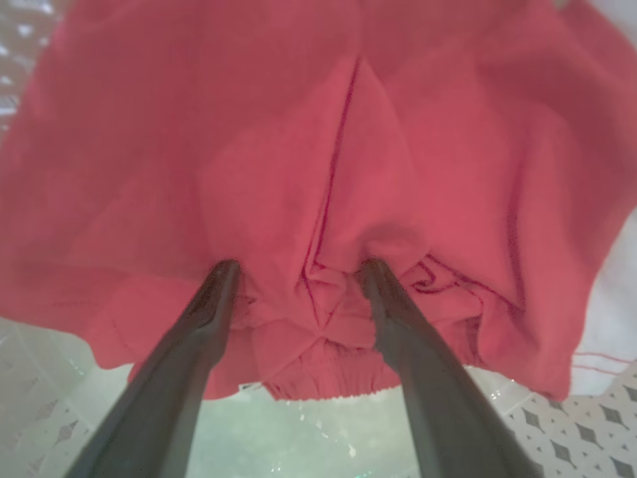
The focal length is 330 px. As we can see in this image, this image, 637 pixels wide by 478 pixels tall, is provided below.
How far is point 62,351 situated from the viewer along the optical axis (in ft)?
0.447

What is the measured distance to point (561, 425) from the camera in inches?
5.45

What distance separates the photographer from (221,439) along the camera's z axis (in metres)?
0.155

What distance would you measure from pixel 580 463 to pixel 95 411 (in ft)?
0.676

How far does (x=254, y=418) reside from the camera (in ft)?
0.511

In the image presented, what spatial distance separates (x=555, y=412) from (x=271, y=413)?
12.7 centimetres

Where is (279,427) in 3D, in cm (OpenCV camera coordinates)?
(-1.9, 9.1, 15.8)

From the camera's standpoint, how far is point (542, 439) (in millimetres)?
139

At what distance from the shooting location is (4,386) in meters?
0.124

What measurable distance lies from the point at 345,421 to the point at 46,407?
0.442 feet

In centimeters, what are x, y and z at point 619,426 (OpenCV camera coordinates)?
(11.8, 7.3, 12.5)

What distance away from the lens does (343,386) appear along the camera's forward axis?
0.401ft

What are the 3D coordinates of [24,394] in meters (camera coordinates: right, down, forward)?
(-0.124, 0.066, 0.130)

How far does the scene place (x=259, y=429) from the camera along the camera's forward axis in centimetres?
15.7

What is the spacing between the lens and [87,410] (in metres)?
0.144
